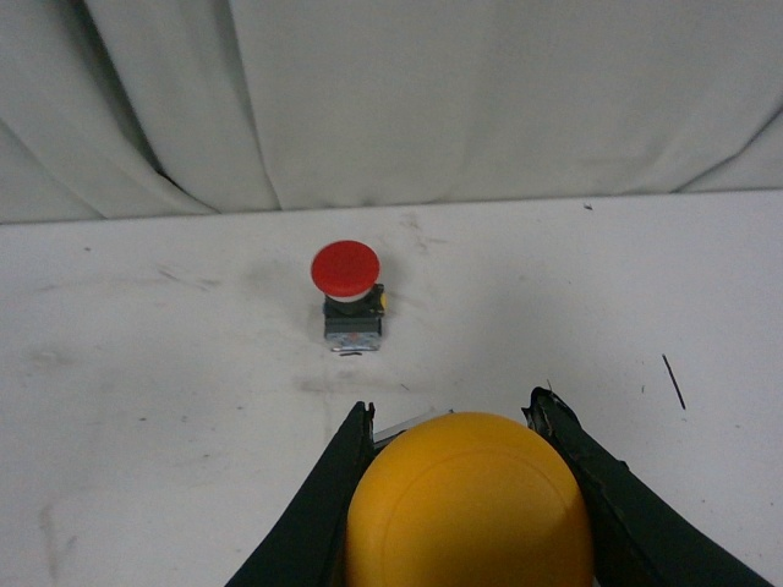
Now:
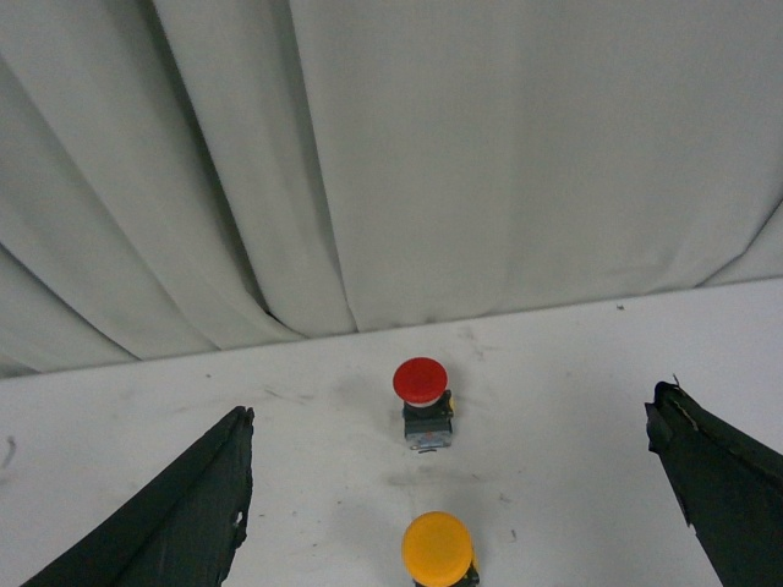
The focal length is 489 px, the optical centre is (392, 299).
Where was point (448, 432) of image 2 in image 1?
[376, 334]
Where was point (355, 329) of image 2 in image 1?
[277, 206]
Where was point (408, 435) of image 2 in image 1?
[328, 335]
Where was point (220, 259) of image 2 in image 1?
[81, 83]
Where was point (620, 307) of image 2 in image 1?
[588, 207]
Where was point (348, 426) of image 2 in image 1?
[258, 319]
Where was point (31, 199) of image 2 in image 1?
out of view
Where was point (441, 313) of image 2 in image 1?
[381, 195]
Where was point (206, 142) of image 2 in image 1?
out of view
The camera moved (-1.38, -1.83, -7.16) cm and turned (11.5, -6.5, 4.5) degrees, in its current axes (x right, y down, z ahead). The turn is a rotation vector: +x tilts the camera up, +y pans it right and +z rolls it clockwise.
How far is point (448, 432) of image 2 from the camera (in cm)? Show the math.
Match in image 1: (376, 334)
Lens distortion: small
Without the rotation = (376, 334) rotated by (-11.5, 6.5, -4.5) degrees = (439, 435)
Disparity in x = 439 - 448 = -9 px, too small to triangulate
Estimated depth ~ 36.6 cm
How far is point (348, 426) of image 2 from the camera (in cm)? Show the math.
Match in image 1: (258, 319)
Lens distortion: small
Without the rotation = (258, 319) rotated by (-11.5, 6.5, -4.5) degrees = (319, 426)
Disparity in x = 319 - 348 = -29 px
Pixels from centre = 319 - 392 = -73 px
Depth = (focal length * move right - pixels from centre * move ahead) / disparity = (489 * (-1.38) - (-73) * (-7.16)) / (-29) = (-674.82 - 522.68) / (-29) = -1197.5 / (-29) = 41.3 cm
